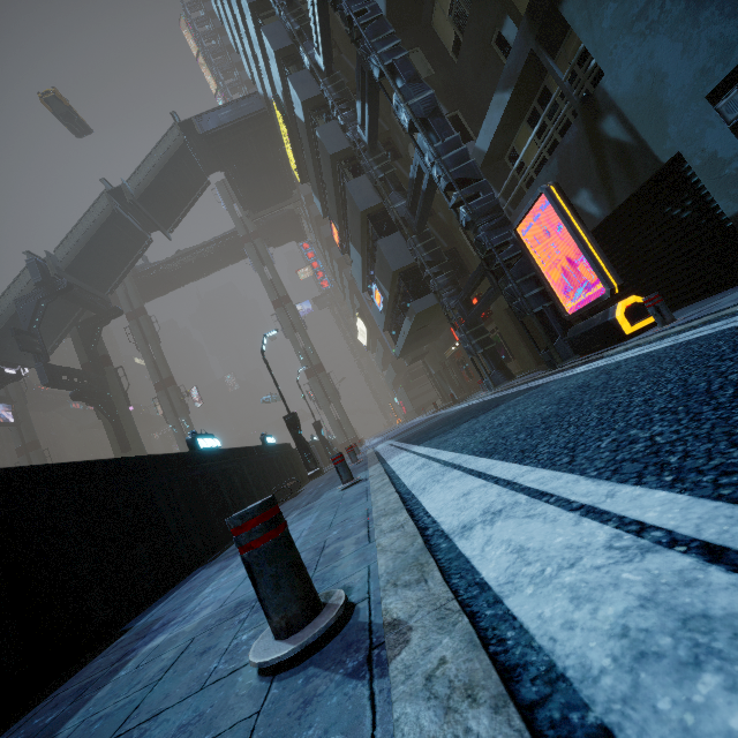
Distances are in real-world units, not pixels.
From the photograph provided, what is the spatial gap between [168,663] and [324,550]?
1.15m

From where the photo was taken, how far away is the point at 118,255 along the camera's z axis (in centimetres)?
2917

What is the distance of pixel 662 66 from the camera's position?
6008 mm

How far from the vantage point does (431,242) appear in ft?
46.4

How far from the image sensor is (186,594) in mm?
4055

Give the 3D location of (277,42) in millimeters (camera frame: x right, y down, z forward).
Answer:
(-4223, -15061, 17000)

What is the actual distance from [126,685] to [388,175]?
15.9m

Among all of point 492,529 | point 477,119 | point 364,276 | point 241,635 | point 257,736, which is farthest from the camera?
point 364,276

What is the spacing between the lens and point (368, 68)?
35.5 feet

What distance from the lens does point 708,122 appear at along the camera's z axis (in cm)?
579

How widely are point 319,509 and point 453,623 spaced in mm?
4625

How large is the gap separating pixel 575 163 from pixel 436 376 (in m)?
21.4

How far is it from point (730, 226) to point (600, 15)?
4348mm

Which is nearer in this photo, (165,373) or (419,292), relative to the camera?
(419,292)

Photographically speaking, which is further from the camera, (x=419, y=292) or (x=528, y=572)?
(x=419, y=292)

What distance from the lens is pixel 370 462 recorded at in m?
8.94

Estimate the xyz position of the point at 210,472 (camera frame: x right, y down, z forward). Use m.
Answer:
(-3.34, 2.17, 7.77)

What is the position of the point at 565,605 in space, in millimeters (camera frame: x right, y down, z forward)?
(551, 664, 1033)

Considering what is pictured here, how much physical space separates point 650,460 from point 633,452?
19 cm

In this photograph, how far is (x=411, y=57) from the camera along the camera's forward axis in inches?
532

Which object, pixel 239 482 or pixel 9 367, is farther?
pixel 9 367

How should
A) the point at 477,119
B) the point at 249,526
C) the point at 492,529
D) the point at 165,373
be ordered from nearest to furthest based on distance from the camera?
the point at 249,526, the point at 492,529, the point at 477,119, the point at 165,373

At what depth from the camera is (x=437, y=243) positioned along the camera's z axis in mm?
15289
